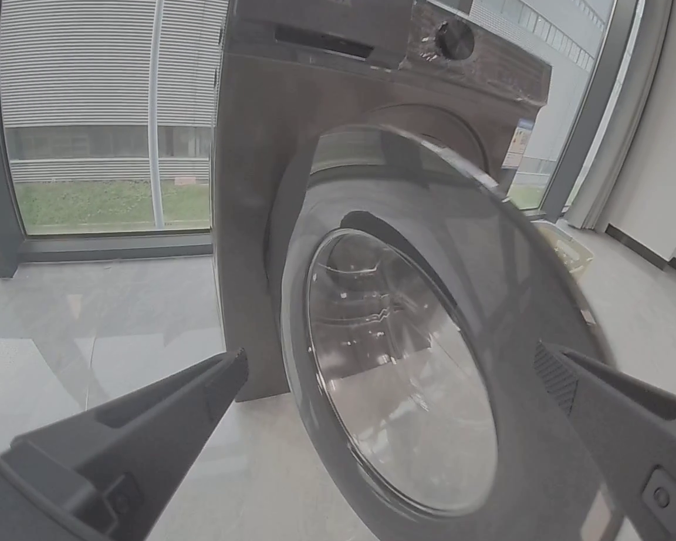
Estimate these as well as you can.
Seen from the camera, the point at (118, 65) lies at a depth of 25.4 inches.
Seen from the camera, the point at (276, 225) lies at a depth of 15.3 inches.
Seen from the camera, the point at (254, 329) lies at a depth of 21.3 inches.
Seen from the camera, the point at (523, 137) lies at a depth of 19.4 inches.
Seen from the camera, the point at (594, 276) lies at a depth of 54.1 inches.
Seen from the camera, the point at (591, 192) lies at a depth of 67.2 inches.
